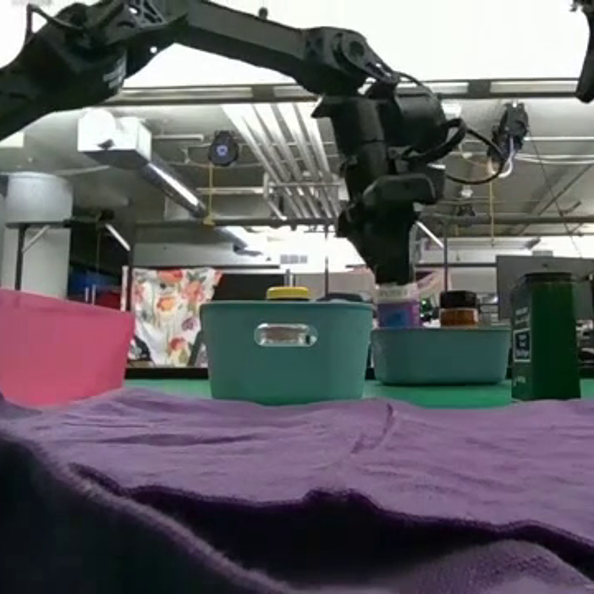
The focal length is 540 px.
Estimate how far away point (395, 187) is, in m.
0.509
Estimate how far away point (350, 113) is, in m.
0.574
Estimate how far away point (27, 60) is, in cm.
44.3
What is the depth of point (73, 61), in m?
0.450
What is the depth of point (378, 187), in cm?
50.7
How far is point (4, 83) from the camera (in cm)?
43.9
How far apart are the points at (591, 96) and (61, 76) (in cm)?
46.7
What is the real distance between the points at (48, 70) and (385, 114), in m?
0.328
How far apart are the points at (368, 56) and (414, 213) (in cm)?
17.8
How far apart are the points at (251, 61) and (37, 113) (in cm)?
21.0
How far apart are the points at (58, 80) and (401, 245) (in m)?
0.341
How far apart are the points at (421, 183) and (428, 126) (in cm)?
13.3
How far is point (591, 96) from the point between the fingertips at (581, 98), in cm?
0.9
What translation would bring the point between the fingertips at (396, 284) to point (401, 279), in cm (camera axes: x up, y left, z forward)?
0.5, -0.4, -2.3
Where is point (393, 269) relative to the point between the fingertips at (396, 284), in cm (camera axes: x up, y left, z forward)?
1.5, 0.5, -2.9
